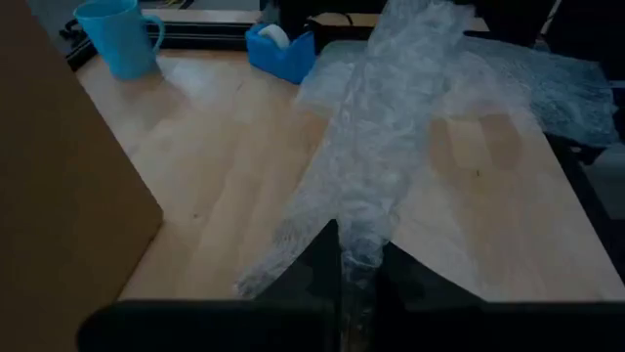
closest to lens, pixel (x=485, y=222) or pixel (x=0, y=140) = pixel (x=0, y=140)
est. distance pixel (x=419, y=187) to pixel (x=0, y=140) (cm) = 33
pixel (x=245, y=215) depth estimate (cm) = 32
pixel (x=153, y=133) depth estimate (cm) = 41
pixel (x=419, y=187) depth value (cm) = 34
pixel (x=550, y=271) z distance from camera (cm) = 27
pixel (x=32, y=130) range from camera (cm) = 18
